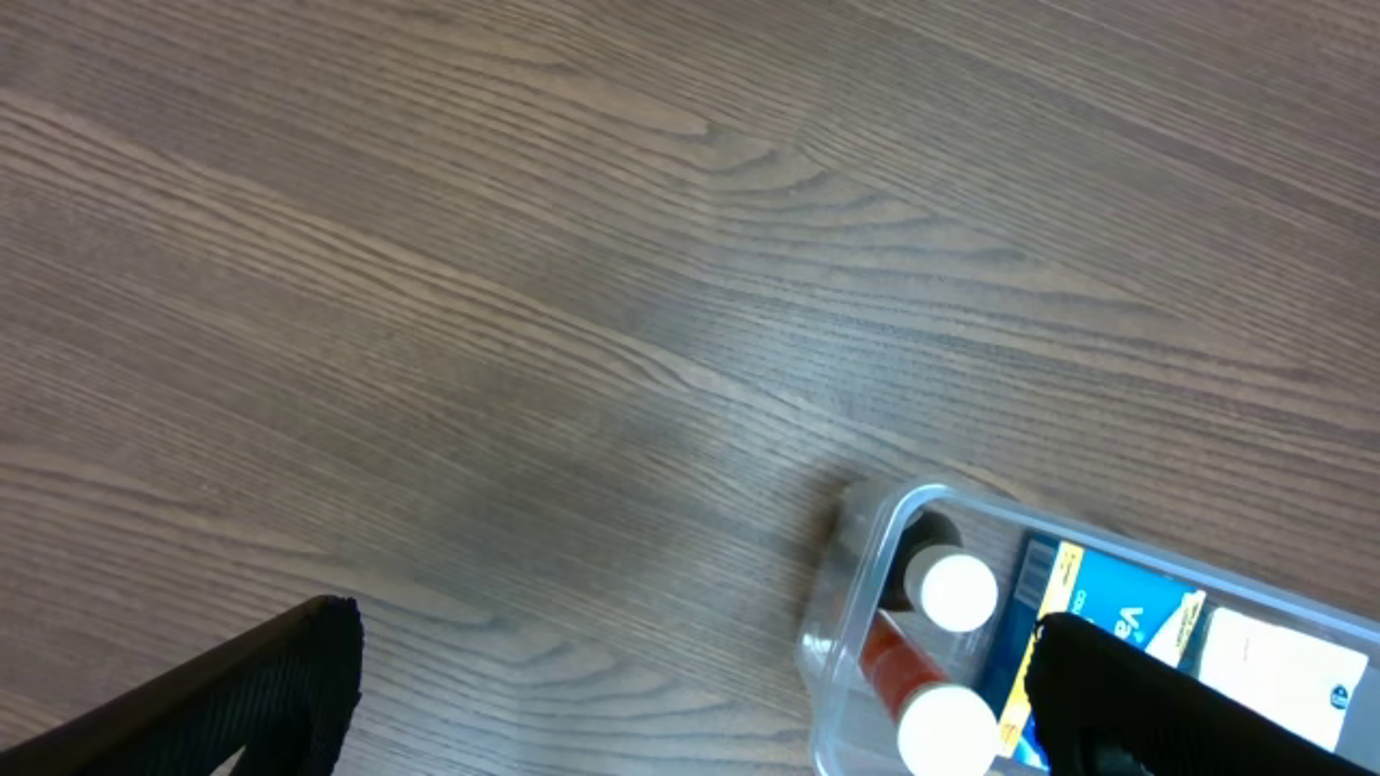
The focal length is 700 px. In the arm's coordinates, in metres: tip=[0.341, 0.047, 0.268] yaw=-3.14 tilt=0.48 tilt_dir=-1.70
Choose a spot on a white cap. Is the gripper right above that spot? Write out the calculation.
White cap: pixel (945, 725)
Spot straight below the gripper: (654, 462)
Offset right in the image ~ 0.098 m
Offset up in the image ~ -0.077 m
Image right, in the arm's axes = (cos(yaw), sin(yaw)) = (cos(-3.14), sin(-3.14)) = (-1.000, -0.002)
Image up, in the arm's axes = (-sin(yaw), cos(yaw)) = (0.002, -1.000)
Move = offset right * image right + offset up * image up = 0.098 * (-1.000, -0.002) + (-0.077) * (0.002, -1.000) = (-0.098, 0.077) m
Target = tip + move = (0.341, 0.047) + (-0.098, 0.077) = (0.243, 0.124) m
Distance to move = sqrt((-0.098)**2 + 0.077**2) = 0.125 m
Lined up (within 0.02 m)? 0.125 >= 0.02, so no
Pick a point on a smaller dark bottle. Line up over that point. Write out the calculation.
Smaller dark bottle: pixel (941, 583)
Spot straight below the gripper: (654, 462)
Offset right in the image ~ 0.106 m
Offset up in the image ~ -0.034 m
Image right, in the arm's axes = (cos(yaw), sin(yaw)) = (cos(-3.14), sin(-3.14)) = (-1.000, -0.002)
Image up, in the arm's axes = (-sin(yaw), cos(yaw)) = (0.002, -1.000)
Move = offset right * image right + offset up * image up = 0.106 * (-1.000, -0.002) + (-0.034) * (0.002, -1.000) = (-0.106, 0.034) m
Target = tip + move = (0.341, 0.047) + (-0.106, 0.034) = (0.235, 0.081) m
Distance to move = sqrt((-0.106)**2 + 0.034**2) = 0.111 m
Lined up already (within 0.02 m)? 0.111 >= 0.02, so no
